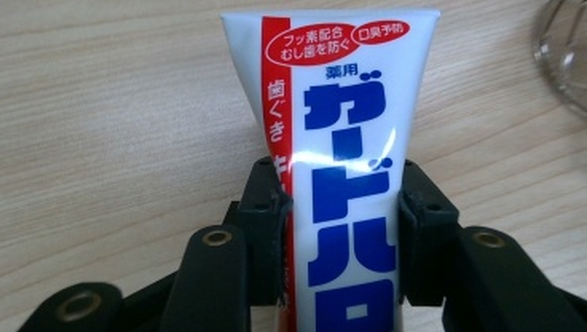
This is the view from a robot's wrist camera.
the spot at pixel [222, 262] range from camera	0.065 m.
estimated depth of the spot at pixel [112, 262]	0.130 m.
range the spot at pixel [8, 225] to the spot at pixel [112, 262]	0.042 m.
